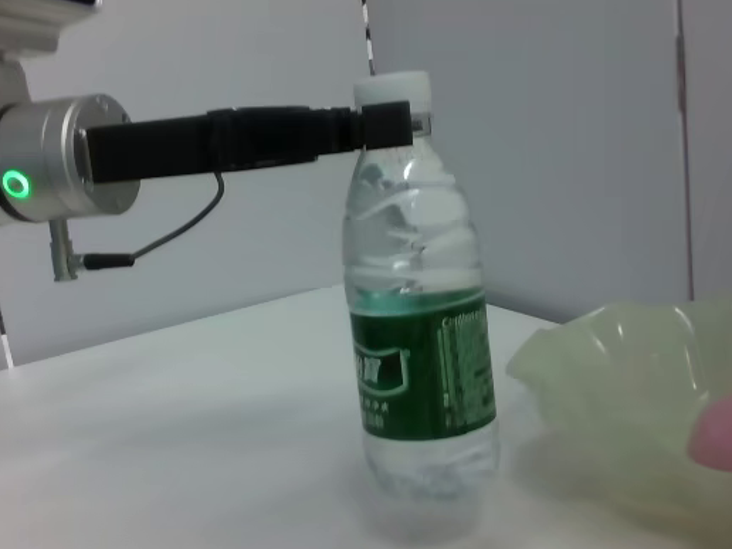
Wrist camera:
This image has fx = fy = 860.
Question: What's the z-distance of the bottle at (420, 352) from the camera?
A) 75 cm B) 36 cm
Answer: B)

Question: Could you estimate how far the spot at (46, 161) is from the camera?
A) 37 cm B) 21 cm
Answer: A)

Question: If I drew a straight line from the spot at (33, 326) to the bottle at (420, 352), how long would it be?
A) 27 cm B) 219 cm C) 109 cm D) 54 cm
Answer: D)

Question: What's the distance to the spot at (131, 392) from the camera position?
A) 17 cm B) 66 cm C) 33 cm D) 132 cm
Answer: B)

